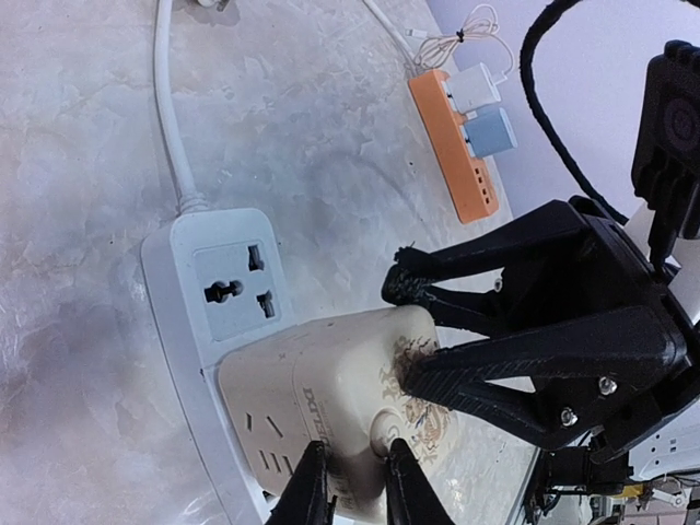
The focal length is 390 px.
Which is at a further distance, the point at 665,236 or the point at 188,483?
the point at 188,483

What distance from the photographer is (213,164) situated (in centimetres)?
17.8

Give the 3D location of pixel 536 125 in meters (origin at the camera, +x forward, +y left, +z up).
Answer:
(0.535, -0.291, 0.217)

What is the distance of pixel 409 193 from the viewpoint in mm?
315

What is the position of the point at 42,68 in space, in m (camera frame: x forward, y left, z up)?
(0.114, 0.134, 0.084)

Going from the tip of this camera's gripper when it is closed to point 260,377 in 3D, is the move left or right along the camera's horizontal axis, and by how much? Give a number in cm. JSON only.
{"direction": "left", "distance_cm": 2.6}

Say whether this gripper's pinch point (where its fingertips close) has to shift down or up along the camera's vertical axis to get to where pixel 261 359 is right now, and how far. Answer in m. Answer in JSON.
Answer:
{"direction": "up", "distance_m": 0.023}

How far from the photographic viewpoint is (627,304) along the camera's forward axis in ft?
0.344

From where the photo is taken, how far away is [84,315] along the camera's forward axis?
0.397ft

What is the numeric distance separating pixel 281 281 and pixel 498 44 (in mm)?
573

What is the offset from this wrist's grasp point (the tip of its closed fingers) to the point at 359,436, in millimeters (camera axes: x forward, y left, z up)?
(-6, -1, 8)

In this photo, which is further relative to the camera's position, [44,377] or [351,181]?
[351,181]

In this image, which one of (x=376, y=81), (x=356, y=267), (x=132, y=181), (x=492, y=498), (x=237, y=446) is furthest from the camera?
(x=492, y=498)

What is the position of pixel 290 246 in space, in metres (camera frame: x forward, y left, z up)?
(0.207, 0.033, 0.009)

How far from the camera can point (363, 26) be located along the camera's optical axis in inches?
12.64

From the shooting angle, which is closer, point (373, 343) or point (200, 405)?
point (373, 343)

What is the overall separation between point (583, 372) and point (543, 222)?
60 mm

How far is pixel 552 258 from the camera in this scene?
133mm

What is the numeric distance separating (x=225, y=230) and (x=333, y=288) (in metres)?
0.095

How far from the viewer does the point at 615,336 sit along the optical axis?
0.089 meters

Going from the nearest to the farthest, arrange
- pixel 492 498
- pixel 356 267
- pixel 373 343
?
pixel 373 343 → pixel 356 267 → pixel 492 498

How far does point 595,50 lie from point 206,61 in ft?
1.811

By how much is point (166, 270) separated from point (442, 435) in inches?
4.34

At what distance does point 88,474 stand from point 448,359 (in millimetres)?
136

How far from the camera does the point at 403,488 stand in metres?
0.070

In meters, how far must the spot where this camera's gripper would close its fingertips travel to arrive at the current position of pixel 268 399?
0.028

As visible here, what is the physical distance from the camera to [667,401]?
8.9 cm
